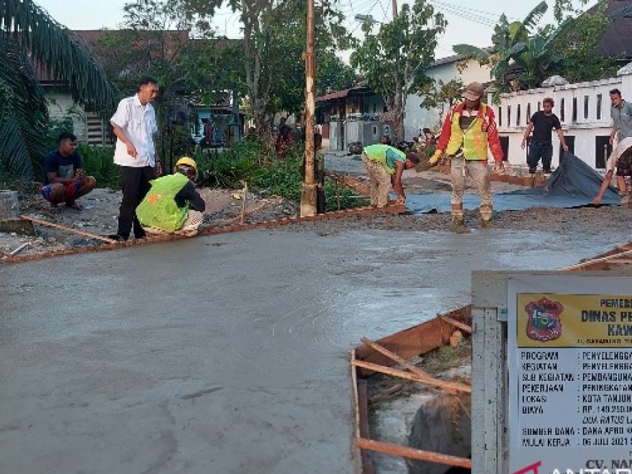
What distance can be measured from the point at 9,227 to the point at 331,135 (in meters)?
41.9

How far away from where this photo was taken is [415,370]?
4.06m

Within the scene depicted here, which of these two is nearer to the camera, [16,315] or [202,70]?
[16,315]

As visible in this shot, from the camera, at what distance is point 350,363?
4154 mm

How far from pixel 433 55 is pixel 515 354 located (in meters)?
29.1

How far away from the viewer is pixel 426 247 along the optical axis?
807 cm

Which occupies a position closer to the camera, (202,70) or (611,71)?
(202,70)

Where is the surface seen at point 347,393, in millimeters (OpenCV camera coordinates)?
(134, 664, 3699)

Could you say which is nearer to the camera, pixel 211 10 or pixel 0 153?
pixel 0 153

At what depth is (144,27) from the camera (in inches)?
745

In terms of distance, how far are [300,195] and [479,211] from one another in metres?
4.20

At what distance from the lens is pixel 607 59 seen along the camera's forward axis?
76.4 ft

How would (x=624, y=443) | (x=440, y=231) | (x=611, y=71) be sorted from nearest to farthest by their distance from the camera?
1. (x=624, y=443)
2. (x=440, y=231)
3. (x=611, y=71)

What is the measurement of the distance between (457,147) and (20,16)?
7303 millimetres

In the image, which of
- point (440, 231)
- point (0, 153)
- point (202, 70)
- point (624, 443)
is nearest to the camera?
point (624, 443)

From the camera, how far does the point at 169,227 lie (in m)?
8.55

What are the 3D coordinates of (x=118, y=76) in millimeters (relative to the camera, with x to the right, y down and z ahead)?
(-4330, -3530, 19344)

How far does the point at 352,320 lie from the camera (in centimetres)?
509

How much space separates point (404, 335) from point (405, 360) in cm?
20

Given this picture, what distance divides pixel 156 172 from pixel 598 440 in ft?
24.8

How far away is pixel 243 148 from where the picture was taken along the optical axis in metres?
17.0

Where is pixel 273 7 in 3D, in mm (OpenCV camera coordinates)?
(-874, -4741, 18041)

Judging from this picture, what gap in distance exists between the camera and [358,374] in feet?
13.5
